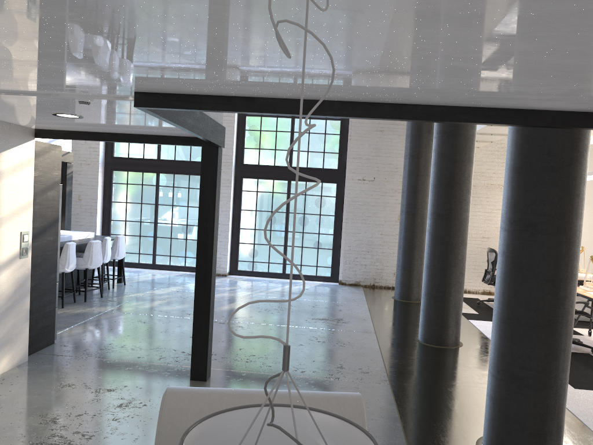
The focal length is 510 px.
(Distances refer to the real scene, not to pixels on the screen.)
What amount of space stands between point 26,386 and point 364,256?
25.2ft

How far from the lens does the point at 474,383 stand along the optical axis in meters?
5.24

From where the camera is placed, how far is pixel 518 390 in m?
3.50

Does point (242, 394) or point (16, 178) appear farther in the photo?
point (16, 178)

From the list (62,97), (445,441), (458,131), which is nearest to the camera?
(62,97)

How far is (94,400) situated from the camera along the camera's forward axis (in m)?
4.24

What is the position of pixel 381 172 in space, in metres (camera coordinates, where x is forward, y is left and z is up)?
(10.97, -1.82, 1.24)

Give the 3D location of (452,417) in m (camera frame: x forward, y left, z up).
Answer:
(4.33, -1.32, -1.58)

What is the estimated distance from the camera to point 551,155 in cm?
338

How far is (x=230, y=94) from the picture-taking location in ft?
9.05

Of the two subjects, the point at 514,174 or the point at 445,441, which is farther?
the point at 445,441

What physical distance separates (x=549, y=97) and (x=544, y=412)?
2205 millimetres

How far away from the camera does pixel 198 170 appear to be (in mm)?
11558

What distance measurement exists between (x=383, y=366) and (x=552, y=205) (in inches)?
113

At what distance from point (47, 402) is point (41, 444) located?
75cm

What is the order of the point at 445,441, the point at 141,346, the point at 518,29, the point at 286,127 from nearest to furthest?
1. the point at 518,29
2. the point at 445,441
3. the point at 141,346
4. the point at 286,127

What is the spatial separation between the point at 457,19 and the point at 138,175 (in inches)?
436

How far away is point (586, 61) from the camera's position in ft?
5.92

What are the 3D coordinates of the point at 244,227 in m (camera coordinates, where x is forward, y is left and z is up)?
(11.60, 1.18, 0.07)

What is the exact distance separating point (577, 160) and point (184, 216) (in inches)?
371

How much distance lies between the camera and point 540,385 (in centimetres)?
345

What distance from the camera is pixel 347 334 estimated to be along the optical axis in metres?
6.90

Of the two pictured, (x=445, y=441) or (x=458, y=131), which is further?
(x=458, y=131)
